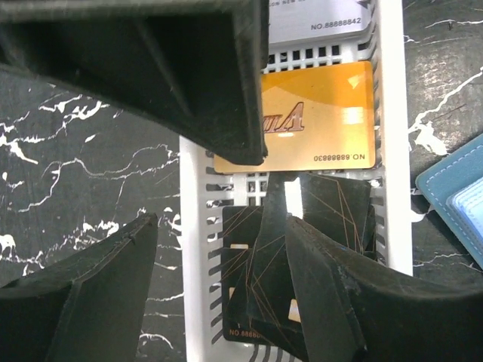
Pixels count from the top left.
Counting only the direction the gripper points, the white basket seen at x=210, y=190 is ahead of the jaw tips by 1.5 in.
